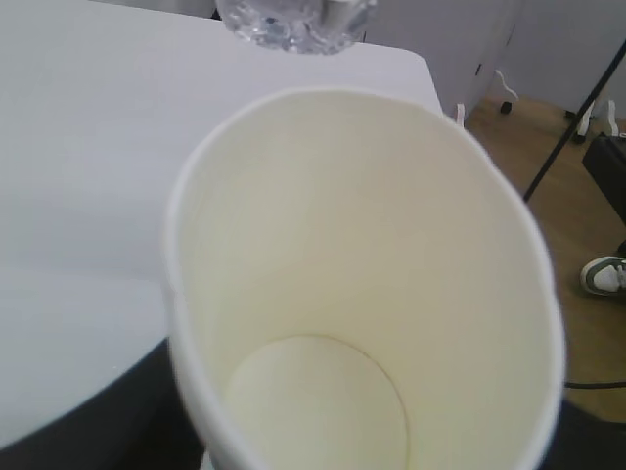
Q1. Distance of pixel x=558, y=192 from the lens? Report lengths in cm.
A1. 165.5cm.

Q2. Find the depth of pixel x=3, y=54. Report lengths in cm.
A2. 38.5cm.

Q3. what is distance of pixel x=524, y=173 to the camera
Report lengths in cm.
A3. 163.6cm.

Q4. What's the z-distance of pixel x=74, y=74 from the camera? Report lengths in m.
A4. 0.379m.

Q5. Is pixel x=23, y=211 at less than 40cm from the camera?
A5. Yes.

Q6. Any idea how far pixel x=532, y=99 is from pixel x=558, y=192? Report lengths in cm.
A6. 51.5cm.

